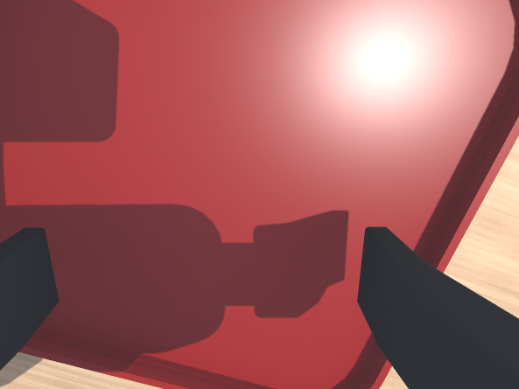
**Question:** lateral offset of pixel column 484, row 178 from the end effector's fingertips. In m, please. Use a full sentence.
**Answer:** Lining my fingers up with pixel column 484, row 178 takes a sideways move of 0.068 m to the right.

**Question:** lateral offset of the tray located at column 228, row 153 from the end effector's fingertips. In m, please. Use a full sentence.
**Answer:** Lining my fingers up with the tray located at column 228, row 153 takes a sideways move of 0.006 m to the right.

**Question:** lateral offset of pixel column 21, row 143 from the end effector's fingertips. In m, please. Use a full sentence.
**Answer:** Lining my fingers up with pixel column 21, row 143 takes a sideways move of 0.048 m to the left.

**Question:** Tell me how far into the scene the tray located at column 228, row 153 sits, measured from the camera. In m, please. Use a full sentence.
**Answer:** The z-distance from the camera to the tray located at column 228, row 153 is 0.095 m.

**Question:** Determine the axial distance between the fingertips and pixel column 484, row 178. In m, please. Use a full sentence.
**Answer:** Ignoring sideways offset, pixel column 484, row 178 is ahead of the fingertips along the approach axis by 0.006 m.

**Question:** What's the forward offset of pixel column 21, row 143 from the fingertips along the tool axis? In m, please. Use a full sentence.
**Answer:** In the gripper's forward direction, the gap from the tips to pixel column 21, row 143 measures 0.013 m.

